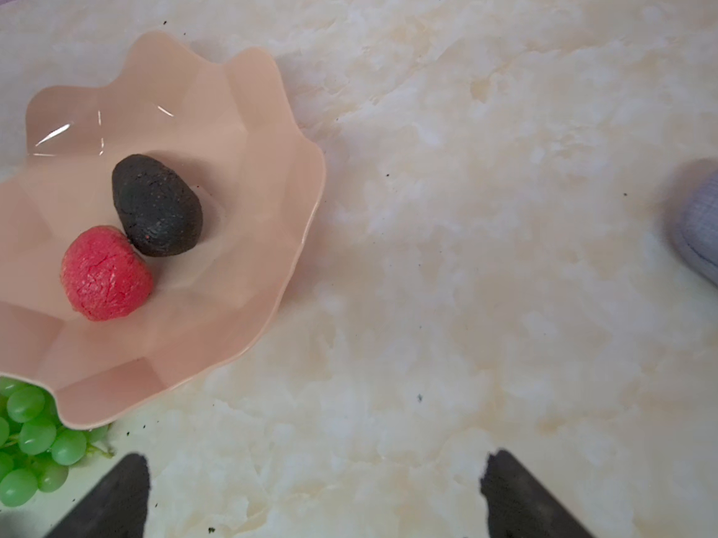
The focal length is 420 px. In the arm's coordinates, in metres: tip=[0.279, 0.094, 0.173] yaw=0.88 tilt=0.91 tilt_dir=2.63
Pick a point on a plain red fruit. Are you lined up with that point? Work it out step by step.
Plain red fruit: pixel (106, 279)
Going straight down, the gripper lands at: (372, 451)
Error right in the image ≈ -0.157 m
Error up in the image ≈ 0.094 m
Image right, in the arm's axes = (cos(yaw), sin(yaw)) = (cos(0.88), sin(0.88)) = (0.637, 0.771)
Image up, in the arm's axes = (-sin(yaw), cos(yaw)) = (-0.771, 0.637)
Move = error right * image right + error up * image up = -0.157 * (0.637, 0.771) + 0.094 * (-0.771, 0.637) = (-0.172, -0.061) m
Target = tip + move = (0.279, 0.094) + (-0.172, -0.061) = (0.107, 0.033) m
Length of the move = sqrt((-0.172)^2 + (-0.061)^2) = 0.182 m
Lined up (within 0.02 m)? 0.182 >= 0.02, so no
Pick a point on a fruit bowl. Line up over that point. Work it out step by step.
Fruit bowl: pixel (193, 111)
Going straight down, the gripper lands at: (372, 451)
Error right in the image ≈ -0.120 m
Error up in the image ≈ 0.224 m
Image right, in the arm's axes = (cos(yaw), sin(yaw)) = (cos(0.88), sin(0.88)) = (0.637, 0.771)
Image up, in the arm's axes = (-sin(yaw), cos(yaw)) = (-0.771, 0.637)
Move = error right * image right + error up * image up = -0.120 * (0.637, 0.771) + 0.224 * (-0.771, 0.637) = (-0.249, 0.050) m
Target = tip + move = (0.279, 0.094) + (-0.249, 0.050) = (0.030, 0.144) m
Length of the move = sqrt((-0.249)^2 + 0.050^2) = 0.254 m
Lined up already (within 0.02 m)? 0.254 >= 0.02, so no
